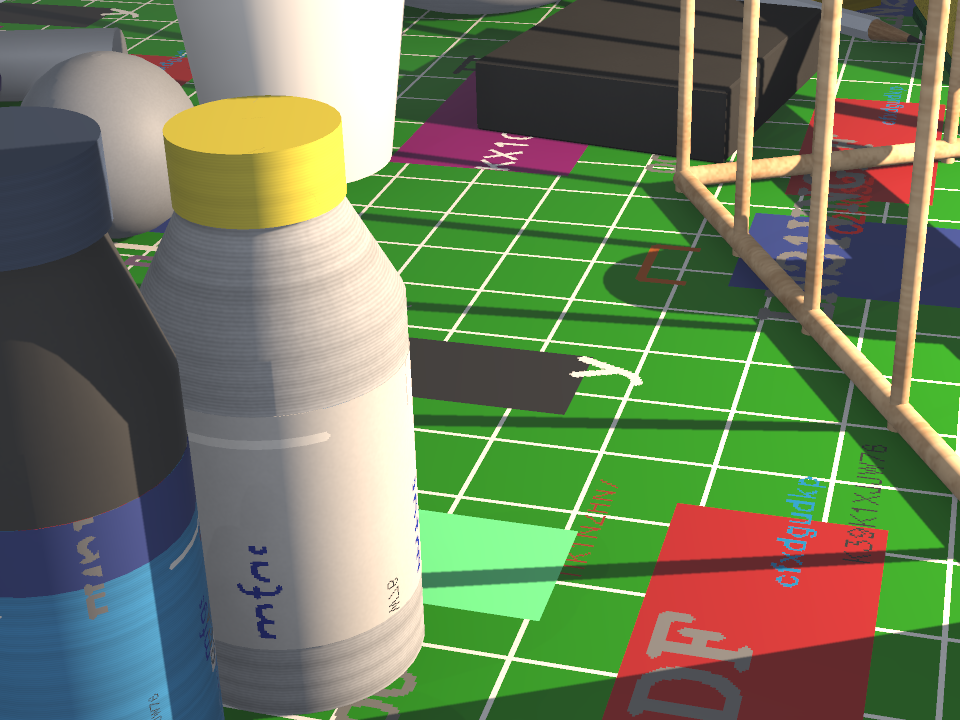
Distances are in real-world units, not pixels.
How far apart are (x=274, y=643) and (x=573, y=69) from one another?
31.5 centimetres

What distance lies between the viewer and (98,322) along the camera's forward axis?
226mm

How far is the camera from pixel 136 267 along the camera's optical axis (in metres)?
0.487

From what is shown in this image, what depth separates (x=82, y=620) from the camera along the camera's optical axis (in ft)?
0.774

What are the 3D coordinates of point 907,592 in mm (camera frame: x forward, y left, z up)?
(331, -87, -47)

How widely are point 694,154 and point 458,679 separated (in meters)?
0.285

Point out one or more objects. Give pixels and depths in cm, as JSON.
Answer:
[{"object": "bottle", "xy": [291, 406], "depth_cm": 27.3}]

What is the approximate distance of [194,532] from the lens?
251 millimetres

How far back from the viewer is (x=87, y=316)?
0.736ft

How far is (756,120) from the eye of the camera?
573 millimetres

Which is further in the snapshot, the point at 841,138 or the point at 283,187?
the point at 841,138

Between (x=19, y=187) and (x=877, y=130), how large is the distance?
1.369 ft

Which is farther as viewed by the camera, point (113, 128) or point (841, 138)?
point (841, 138)

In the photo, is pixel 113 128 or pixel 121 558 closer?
pixel 121 558

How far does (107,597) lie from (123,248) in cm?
27.8

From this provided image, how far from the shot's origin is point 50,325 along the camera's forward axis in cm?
22.1

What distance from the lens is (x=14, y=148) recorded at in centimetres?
22.1

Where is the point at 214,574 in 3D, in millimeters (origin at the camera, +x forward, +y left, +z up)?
(291, 47, -38)
